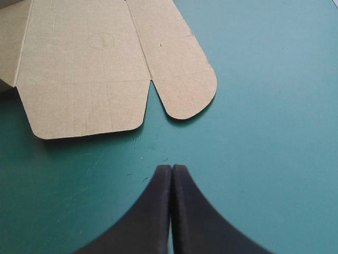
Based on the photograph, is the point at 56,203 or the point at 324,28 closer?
the point at 56,203

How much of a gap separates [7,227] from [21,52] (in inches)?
10.70

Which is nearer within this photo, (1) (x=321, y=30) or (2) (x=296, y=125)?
(2) (x=296, y=125)

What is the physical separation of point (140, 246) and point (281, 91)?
0.369 m

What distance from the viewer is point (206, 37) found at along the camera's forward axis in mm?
478

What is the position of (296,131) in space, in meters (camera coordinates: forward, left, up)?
(0.334, -0.162, -0.021)

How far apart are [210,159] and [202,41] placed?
247 millimetres

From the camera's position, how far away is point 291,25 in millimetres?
512

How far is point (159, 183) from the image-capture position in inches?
3.86

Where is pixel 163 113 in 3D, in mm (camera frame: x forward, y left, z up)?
(351, 6, 2)

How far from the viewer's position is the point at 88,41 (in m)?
0.445

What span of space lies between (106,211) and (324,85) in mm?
352

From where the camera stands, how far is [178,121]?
341 millimetres

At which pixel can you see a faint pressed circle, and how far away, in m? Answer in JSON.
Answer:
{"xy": [100, 39], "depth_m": 0.452}

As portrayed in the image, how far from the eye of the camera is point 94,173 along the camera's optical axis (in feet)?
0.951

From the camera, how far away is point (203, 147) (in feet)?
1.031

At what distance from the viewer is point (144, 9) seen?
54.0 cm

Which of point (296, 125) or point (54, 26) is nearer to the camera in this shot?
point (296, 125)
